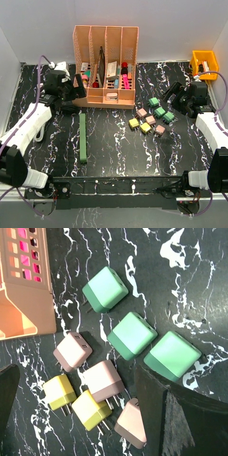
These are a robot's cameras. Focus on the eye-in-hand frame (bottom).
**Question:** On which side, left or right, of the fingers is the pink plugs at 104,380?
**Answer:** right

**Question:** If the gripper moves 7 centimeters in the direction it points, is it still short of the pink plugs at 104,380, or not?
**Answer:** Nope

